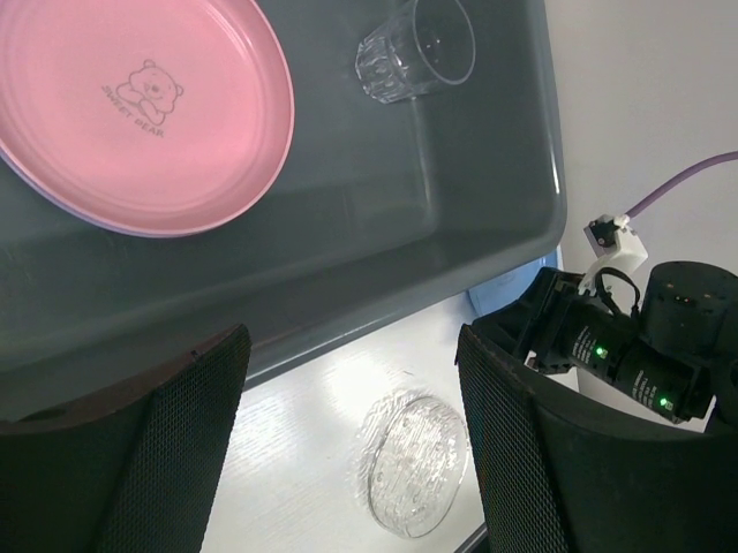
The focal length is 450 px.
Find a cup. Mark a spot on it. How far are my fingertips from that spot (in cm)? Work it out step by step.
Where the fingertips would meet: pixel (350, 331), depth ≈ 14.9 cm
Cup: pixel (415, 52), depth ≈ 39.0 cm
Ahead = object depth - fingertip depth = 39.0 - 14.9 = 24.1 cm
Right of the fingertips ≈ 4.6 cm
Down from the fingertips ≈ -21.5 cm
Straight-line distance = √(ahead² + right² + down²) = √(24.1² + 4.6² + (-21.5)²) = 32.6 cm
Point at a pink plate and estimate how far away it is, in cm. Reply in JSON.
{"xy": [138, 110], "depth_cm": 30.3}
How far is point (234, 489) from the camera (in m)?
0.369
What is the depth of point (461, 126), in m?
0.468
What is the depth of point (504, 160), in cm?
44.4
